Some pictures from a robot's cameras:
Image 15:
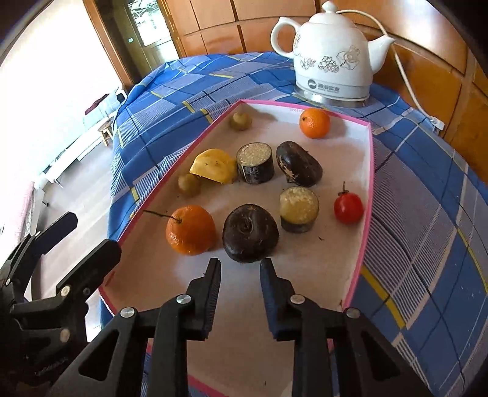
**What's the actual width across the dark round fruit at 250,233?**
approximately 42 millimetres

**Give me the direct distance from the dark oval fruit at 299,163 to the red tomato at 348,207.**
approximately 54 millimetres

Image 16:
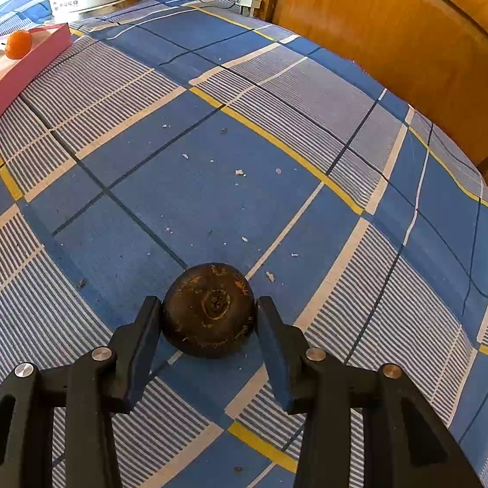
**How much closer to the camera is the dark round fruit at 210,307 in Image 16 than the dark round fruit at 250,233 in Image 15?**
26 millimetres

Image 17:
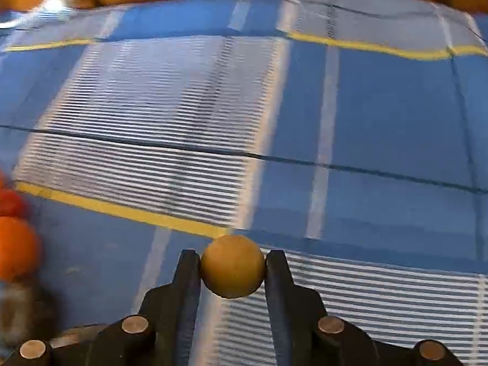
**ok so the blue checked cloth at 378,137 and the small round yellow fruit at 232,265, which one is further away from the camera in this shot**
the blue checked cloth

